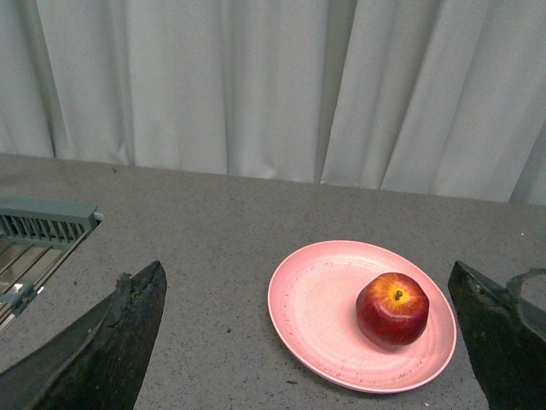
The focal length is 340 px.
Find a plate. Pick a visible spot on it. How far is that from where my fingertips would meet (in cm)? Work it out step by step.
Where the fingertips would meet: pixel (306, 272), depth ≈ 10.2 cm
Plate: pixel (316, 299), depth ≈ 45.5 cm
Ahead = object depth - fingertip depth = 45.5 - 10.2 = 35.3 cm
Right of the fingertips ≈ 4.8 cm
Down from the fingertips ≈ 10.1 cm
Straight-line distance = √(ahead² + right² + down²) = √(35.3² + 4.8² + 10.1²) = 37.0 cm
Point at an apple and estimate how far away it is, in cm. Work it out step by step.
Pixel: (392, 310)
Edge pixels: (364, 334), (421, 288)
Size in the image = √((421 - 364)² + (334 - 288)²) = 73 px
True size ≈ 8.2 cm
Distance = focal length · true size / size in the image = 340 · 8.2 / 73 = 38.2 cm
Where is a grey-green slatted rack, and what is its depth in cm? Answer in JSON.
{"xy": [43, 220], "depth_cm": 61.5}
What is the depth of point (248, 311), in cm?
43.8
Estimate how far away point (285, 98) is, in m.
0.640
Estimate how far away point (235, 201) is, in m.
0.661
